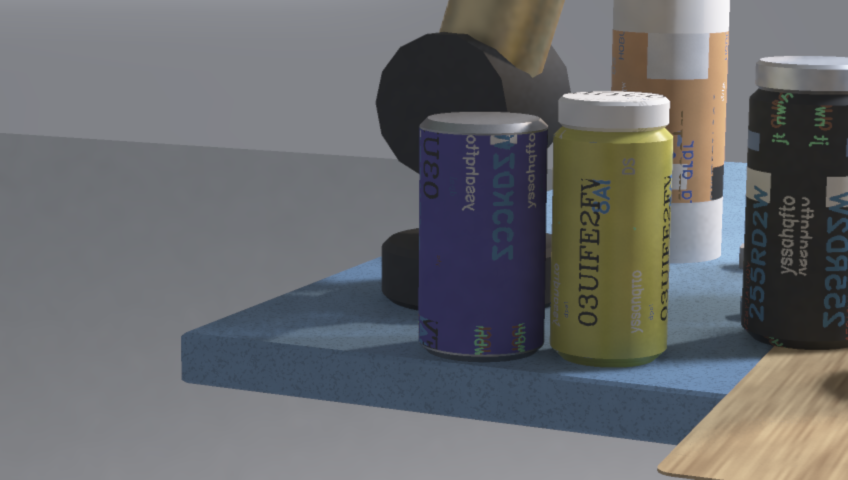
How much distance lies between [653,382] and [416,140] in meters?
0.225

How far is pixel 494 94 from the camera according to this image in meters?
1.011

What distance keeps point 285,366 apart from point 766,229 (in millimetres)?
263

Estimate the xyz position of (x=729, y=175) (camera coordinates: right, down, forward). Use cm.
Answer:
(26.7, -5.6, 159.5)

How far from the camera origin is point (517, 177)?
914 mm

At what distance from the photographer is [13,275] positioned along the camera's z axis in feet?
13.680

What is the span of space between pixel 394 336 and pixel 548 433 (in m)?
1.974

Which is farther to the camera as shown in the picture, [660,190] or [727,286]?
[727,286]

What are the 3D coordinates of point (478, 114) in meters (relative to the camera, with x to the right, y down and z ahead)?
(0.028, -0.066, 0.954)

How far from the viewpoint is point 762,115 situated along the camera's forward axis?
37.21 inches

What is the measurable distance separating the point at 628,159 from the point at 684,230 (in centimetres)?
30.5

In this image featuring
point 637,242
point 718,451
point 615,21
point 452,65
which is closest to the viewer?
point 718,451

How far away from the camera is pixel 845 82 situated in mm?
927

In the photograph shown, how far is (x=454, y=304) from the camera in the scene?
92.5 cm

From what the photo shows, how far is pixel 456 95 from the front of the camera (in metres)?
1.022

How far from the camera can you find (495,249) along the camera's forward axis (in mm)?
917

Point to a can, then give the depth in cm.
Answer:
(482, 235), 91.5 cm

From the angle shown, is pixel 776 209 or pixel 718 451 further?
pixel 776 209
